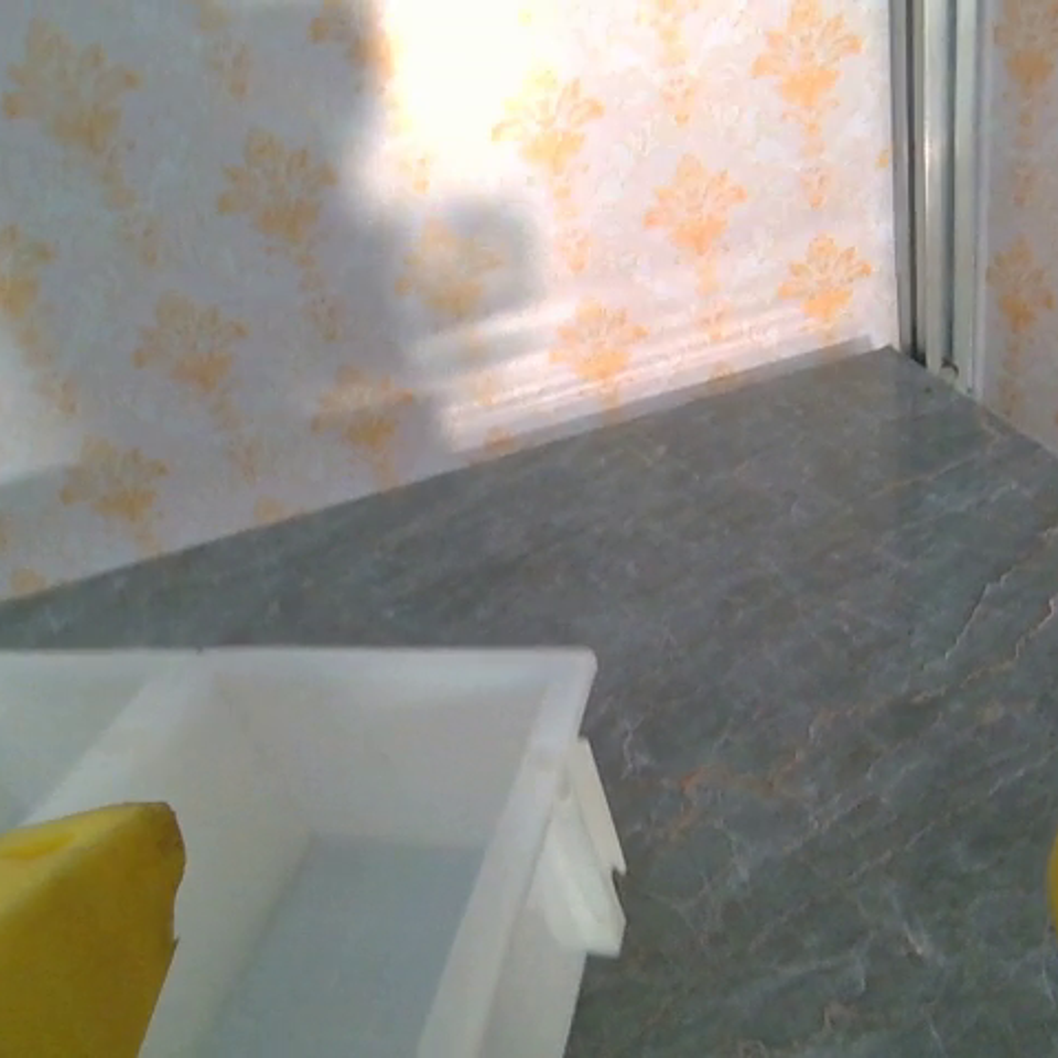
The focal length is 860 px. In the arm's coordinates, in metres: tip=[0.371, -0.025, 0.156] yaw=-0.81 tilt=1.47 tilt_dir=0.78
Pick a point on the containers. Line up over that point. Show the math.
Containers: pixel (521, 884)
Spot straight below the gripper: below the picture
Offset right in the picture ≈ -0.032 m
Offset up in the picture ≈ 0.043 m
Picture right, in the arm's axes = (cos(yaw), sin(yaw)) = (cos(-0.81), sin(-0.81)) = (0.689, -0.724)
Picture up, in the arm's axes = (-sin(yaw), cos(yaw)) = (0.724, 0.689)
Move = offset right × picture right + offset up × picture up = -0.032 × (0.689, -0.724) + 0.043 × (0.724, 0.689) = (0.009, 0.053) m
New position = tip + move = (0.371, -0.025) + (0.009, 0.053) = (0.380, 0.028) m
Distance to move = √(0.009² + 0.053²) = 0.054 m
Lined up before the move (within 0.02 m)? 0.054 ≥ 0.02, so no
